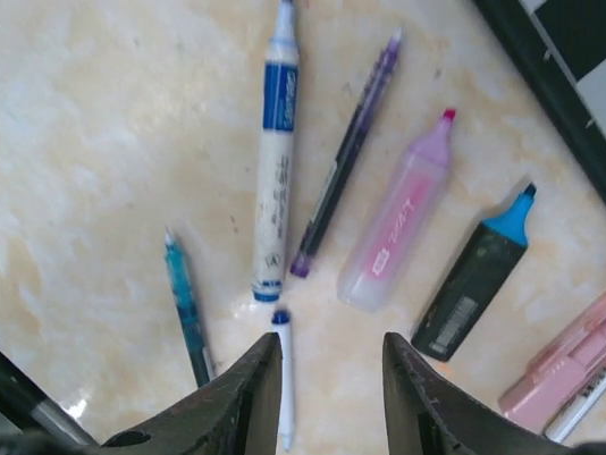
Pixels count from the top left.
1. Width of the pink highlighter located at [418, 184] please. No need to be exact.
About 2 centimetres.
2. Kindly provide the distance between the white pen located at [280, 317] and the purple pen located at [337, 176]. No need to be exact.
~8 centimetres
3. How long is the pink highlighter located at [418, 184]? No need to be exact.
It comes to about 10 centimetres.
